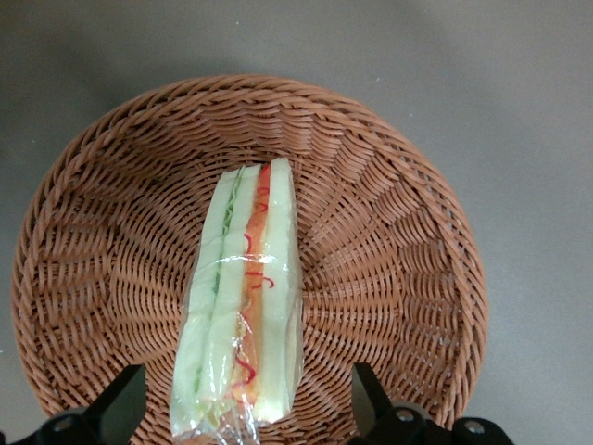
The camera sees the sandwich located at (243, 307) at a depth of 16.1 cm.
The camera sees the basket located at (389, 233) at a depth of 24.3 cm.
The camera sees point (495, 140) at a depth of 24.8 cm.
The camera sees point (132, 112) at a depth of 20.1 cm.
